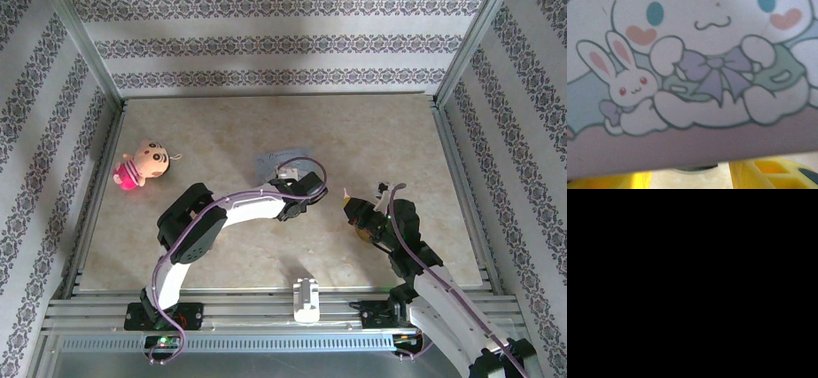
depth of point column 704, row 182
around 109 millimetres
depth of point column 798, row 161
around 109 millimetres
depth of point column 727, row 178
around 109 millimetres
